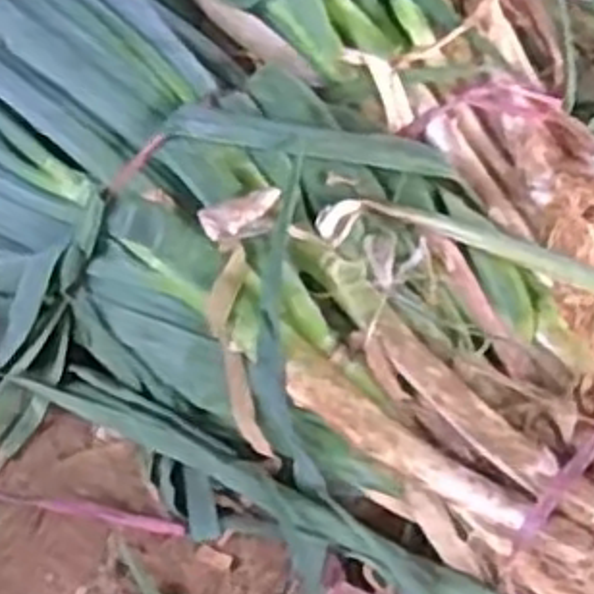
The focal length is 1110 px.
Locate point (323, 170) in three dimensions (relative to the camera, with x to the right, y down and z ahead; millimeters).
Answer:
(20, -95, 855)

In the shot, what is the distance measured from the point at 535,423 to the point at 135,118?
0.387m

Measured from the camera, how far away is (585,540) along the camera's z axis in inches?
28.23

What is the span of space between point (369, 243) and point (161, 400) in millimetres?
204

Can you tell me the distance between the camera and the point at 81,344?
2.943 feet

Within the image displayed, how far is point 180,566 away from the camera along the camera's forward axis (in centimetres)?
82.7

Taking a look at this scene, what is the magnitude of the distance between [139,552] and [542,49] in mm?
559

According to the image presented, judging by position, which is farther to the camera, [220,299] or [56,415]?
[56,415]

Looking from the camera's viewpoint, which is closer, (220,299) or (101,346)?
(220,299)

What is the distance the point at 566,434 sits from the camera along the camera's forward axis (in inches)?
29.89

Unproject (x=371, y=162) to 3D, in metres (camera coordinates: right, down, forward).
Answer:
(0.058, -0.104, 0.876)

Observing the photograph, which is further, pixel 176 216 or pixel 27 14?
pixel 27 14

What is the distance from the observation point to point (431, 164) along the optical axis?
0.891 m

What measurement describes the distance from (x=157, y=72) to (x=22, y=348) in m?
0.248

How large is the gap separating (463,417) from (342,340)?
0.105 meters

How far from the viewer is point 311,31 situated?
0.976 m

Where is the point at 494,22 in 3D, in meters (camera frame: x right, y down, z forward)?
(0.170, -0.236, 0.976)

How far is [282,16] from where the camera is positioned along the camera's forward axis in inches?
38.73

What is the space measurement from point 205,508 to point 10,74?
15.28 inches

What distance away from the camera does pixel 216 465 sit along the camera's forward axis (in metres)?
0.862

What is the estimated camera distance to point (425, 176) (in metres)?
0.890
